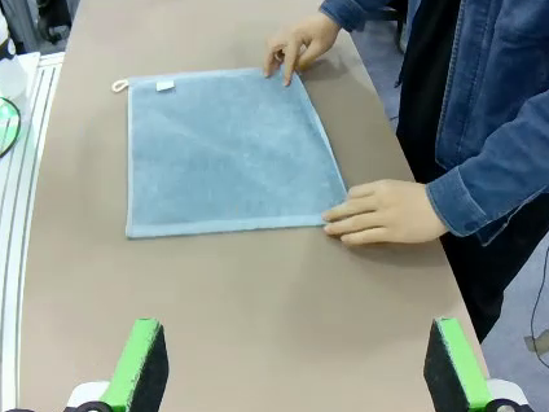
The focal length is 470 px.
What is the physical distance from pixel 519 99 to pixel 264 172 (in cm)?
38.5

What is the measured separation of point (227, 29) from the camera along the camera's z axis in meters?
0.932

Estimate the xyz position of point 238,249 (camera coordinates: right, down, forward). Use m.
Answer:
(-0.049, 0.059, 0.637)

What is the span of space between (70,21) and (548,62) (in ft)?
7.527

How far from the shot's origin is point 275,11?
38.72 inches

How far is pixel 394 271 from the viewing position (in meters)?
0.630

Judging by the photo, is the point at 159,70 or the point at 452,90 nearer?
the point at 452,90

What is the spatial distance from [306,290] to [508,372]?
1207mm

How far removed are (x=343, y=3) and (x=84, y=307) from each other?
0.653m

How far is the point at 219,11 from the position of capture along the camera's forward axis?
974mm

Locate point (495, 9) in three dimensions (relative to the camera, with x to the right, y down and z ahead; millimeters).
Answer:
(272, -243, 502)

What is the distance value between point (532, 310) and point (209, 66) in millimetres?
1453

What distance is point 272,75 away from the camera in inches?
33.31

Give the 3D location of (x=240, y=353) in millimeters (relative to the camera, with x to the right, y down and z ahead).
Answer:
(-42, 179, 553)

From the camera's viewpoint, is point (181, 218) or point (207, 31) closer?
point (181, 218)

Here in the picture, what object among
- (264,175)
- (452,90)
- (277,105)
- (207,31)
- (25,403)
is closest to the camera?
(25,403)

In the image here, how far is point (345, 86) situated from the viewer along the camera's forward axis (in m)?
0.846

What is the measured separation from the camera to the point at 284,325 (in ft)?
1.889

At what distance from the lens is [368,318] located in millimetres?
589

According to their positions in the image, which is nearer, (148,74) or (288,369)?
(288,369)

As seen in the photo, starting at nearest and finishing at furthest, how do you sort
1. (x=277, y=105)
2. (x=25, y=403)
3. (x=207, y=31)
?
(x=25, y=403) → (x=277, y=105) → (x=207, y=31)

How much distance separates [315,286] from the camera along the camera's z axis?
2.004ft

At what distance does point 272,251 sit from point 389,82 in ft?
6.066
